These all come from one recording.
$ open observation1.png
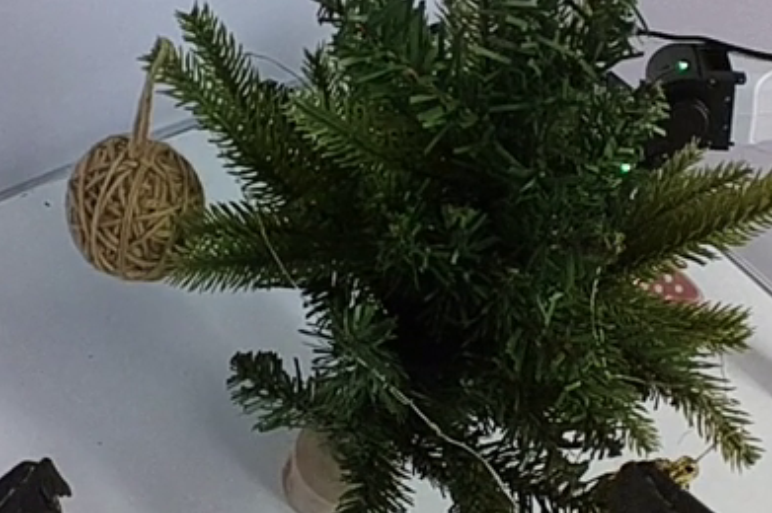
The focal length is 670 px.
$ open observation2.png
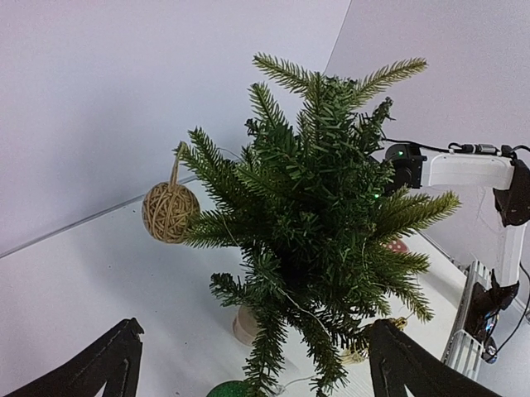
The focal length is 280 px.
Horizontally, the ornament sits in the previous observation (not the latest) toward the left.
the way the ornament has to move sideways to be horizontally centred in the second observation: right.
